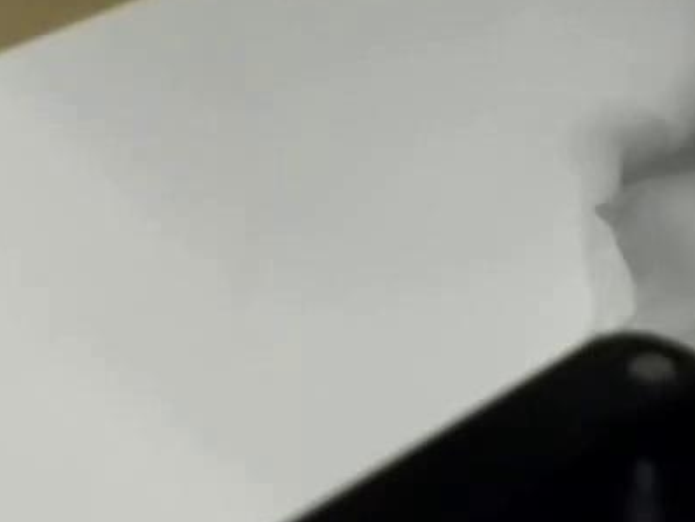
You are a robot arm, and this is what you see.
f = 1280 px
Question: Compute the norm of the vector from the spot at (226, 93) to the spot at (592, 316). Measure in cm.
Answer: 7.5 centimetres

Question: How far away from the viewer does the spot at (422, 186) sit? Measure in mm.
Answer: 226 millimetres

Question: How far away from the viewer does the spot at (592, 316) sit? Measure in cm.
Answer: 22.7 centimetres

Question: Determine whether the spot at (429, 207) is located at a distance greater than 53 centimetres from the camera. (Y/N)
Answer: N

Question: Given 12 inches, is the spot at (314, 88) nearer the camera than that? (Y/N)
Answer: Y

